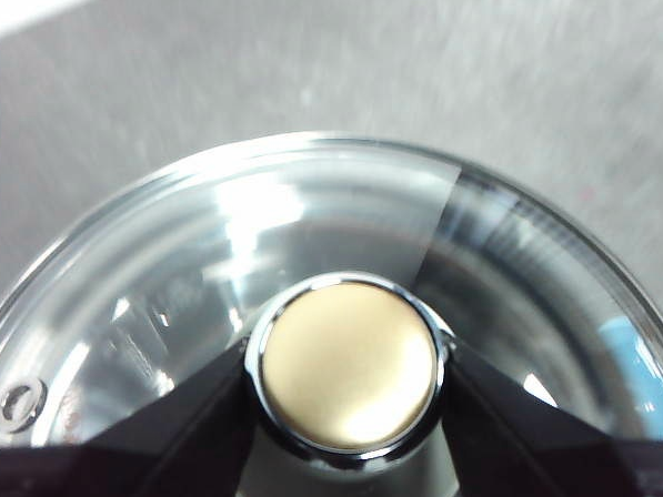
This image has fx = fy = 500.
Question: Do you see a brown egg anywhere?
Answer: Nope

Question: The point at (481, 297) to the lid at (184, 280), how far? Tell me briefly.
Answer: The Euclidean distance from the point at (481, 297) to the lid at (184, 280) measures 11.6 cm.

